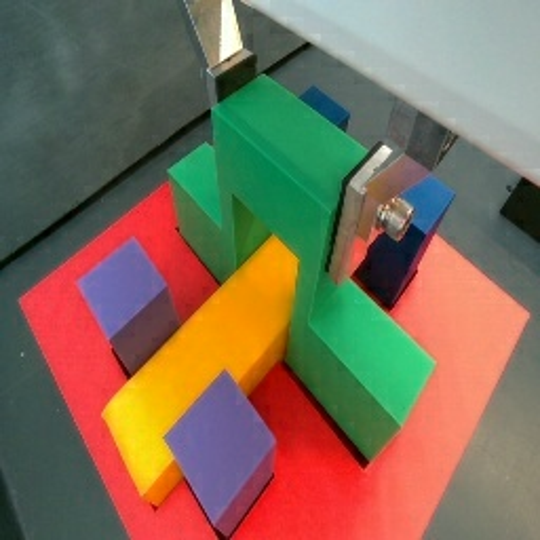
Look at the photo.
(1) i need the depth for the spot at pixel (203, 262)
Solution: 8.7 inches or so.
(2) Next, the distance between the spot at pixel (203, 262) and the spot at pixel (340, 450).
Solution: roughly 4.7 inches
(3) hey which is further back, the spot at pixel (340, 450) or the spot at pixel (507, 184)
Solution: The spot at pixel (507, 184) is deeper.
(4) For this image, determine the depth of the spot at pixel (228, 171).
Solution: 6.1 inches, roughly.
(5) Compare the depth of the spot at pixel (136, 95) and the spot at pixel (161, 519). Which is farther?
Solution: The spot at pixel (136, 95) sits farther back.
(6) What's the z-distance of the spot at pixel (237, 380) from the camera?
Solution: I'd say 6.2 inches.
